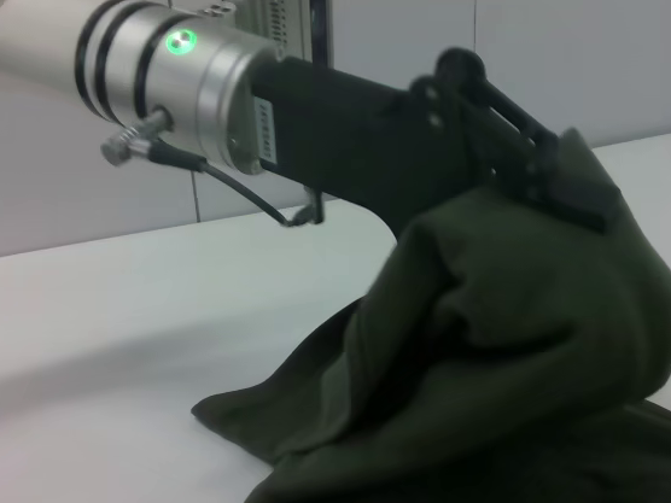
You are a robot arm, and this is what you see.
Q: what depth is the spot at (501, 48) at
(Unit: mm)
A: around 975 mm
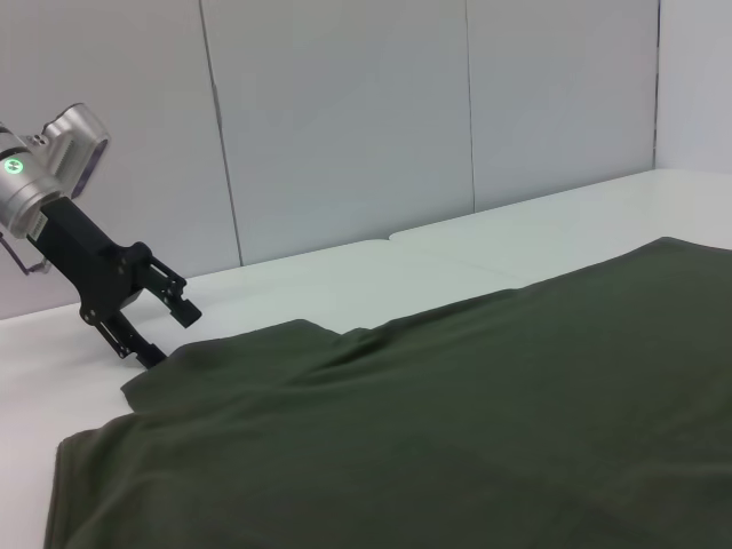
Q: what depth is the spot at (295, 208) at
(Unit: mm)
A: around 944 mm
